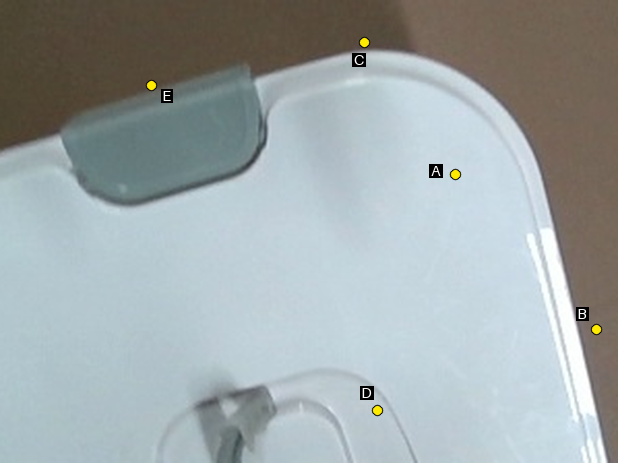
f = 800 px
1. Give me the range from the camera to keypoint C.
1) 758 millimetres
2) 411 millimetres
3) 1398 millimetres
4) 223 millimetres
2
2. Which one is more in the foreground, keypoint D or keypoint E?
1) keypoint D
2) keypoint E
1
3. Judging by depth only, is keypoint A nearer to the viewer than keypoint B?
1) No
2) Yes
2
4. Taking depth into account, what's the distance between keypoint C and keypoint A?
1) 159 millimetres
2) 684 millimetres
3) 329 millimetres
1
